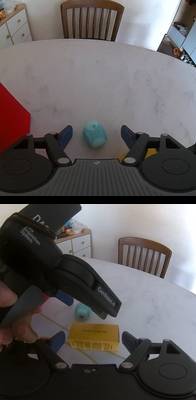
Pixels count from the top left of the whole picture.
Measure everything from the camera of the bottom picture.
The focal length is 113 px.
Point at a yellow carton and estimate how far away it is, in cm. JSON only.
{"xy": [94, 337], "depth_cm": 14.8}
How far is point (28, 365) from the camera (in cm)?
5.0
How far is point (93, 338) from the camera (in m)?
0.147
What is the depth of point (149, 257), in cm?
80.5
